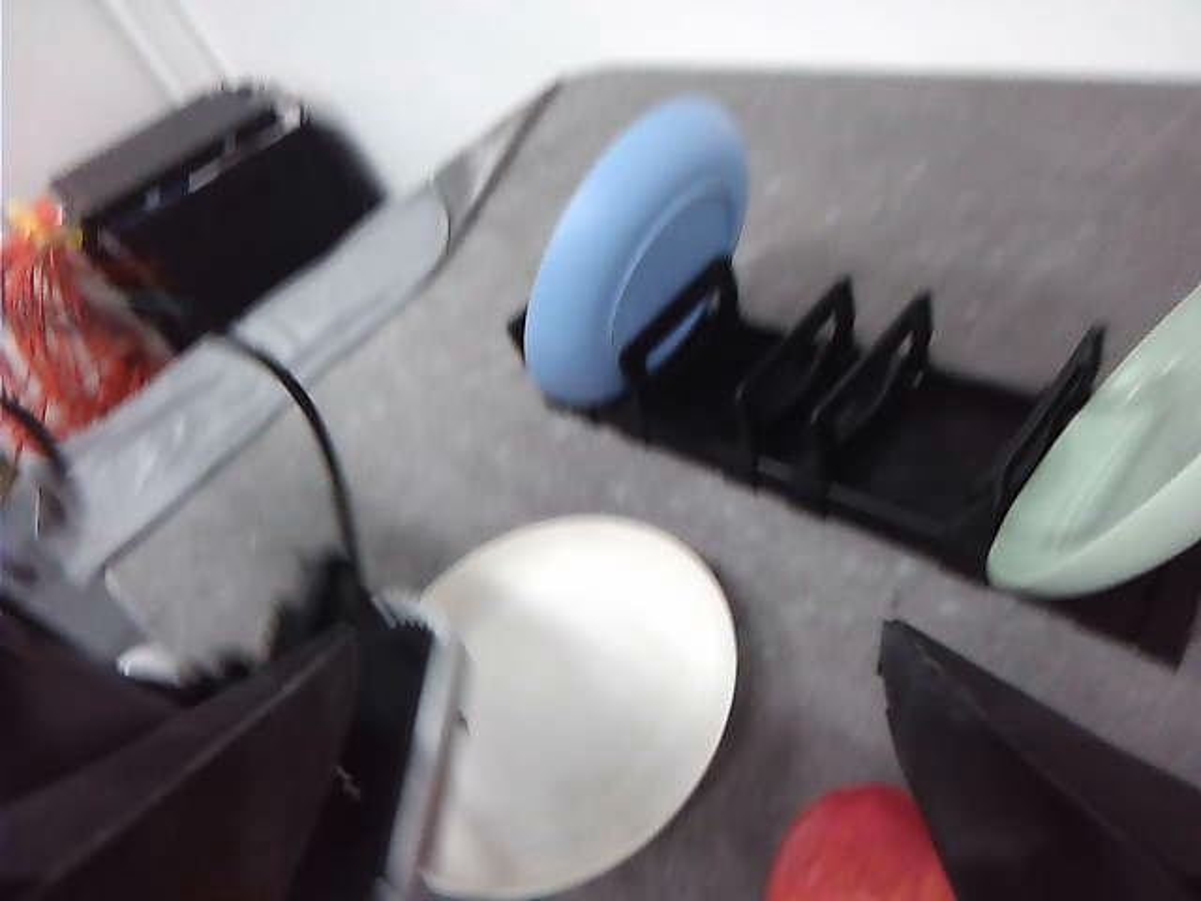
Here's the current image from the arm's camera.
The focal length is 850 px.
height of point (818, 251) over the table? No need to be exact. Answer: 0 inches.
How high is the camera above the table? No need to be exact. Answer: 14 inches.
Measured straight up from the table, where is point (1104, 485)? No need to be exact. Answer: 1 inch.
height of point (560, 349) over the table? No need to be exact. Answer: 4 inches.
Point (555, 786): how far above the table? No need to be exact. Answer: 0 inches.
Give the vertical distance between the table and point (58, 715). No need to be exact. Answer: 9 inches.
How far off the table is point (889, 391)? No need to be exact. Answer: 1 inch.
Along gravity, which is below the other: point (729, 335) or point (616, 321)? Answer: Point (729, 335).
